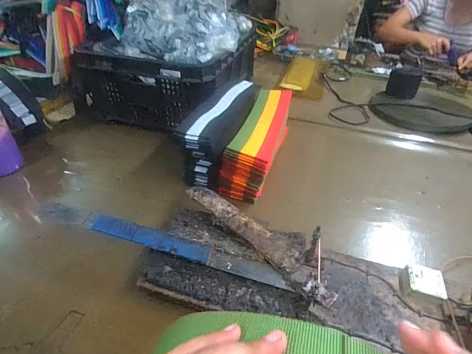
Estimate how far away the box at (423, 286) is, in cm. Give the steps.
Edges: (398, 284), (445, 284)
Real size ≈ 6.7 cm
Size in pixels = 445 − 398 = 47 px
Focal length ≈ 290 px
Distance from the camera = focal length × real size ÷ size in pixels = 290 × 6.7 ÷ 47 = 41.3 cm
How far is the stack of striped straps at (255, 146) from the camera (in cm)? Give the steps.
Edges: (277, 89), (231, 198)
Real size ≈ 26.5 cm
Size in pixels = √((277 − 231)² + (198 − 89)²) = 118 px
Distance from the camera = focal length × real size ÷ size in pixels = 290 × 26.5 ÷ 118 = 65.1 cm
